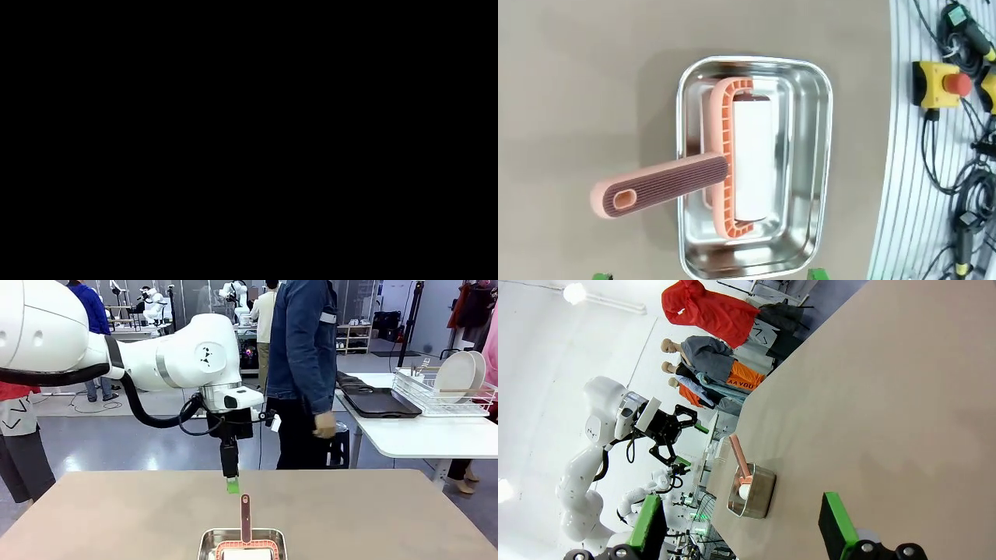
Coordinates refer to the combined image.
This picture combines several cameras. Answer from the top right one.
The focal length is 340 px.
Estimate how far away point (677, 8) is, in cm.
26.8
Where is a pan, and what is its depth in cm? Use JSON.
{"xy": [818, 143], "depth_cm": 28.1}
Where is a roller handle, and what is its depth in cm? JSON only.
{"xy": [660, 186], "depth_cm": 21.4}
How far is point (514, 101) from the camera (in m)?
0.260
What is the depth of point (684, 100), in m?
0.263
